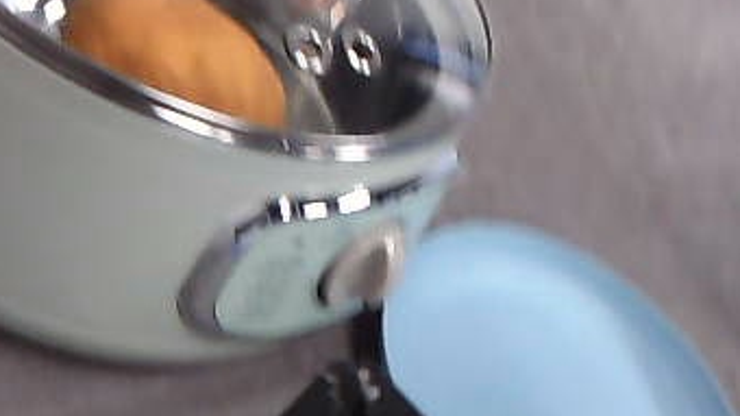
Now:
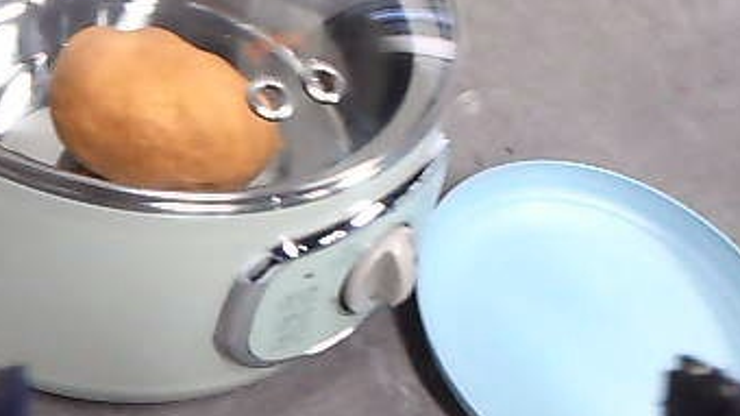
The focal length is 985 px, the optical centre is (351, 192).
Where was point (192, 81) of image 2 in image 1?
[212, 39]
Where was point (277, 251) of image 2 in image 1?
[271, 207]
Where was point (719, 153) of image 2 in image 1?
[686, 279]
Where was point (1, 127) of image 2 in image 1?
out of view
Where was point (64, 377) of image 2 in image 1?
[6, 301]
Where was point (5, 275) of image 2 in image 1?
out of view
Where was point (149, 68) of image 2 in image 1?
[172, 15]
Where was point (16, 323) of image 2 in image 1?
out of view
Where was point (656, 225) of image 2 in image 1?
[621, 324]
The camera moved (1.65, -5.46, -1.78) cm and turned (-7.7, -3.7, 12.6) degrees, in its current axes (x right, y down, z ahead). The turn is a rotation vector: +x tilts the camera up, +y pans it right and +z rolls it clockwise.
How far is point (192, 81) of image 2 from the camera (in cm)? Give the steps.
In image 1: (212, 39)
Lens distortion: small
Without the rotation = (212, 39) rotated by (7.7, 3.7, -12.6) degrees = (228, -69)
Parallax in y = -69 − 81 = -150 px
Pixels from centre = -69 − 192 = -261 px
Depth = (focal length × move down − pixels from centre × move ahead) / parallax = (985 × (-5.46) − (-261) × (-1.78)) / (-150) = (-5378.1 − 464.58) / (-150) = -5842.68 / (-150) = 39.0 cm
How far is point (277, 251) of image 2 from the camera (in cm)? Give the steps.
In image 1: (271, 207)
Lens distortion: small
Without the rotation = (271, 207) rotated by (7.7, 3.7, -12.6) degrees = (325, 85)
Parallax in y = 85 − 251 = -166 px
Pixels from centre = 85 − 192 = -107 px
Depth = (focal length × move down − pixels from centre × move ahead) / parallax = (985 × (-5.46) − (-107) × (-1.78)) / (-166) = (-5378.1 − 190.46) / (-166) = -5568.56 / (-166) = 33.5 cm
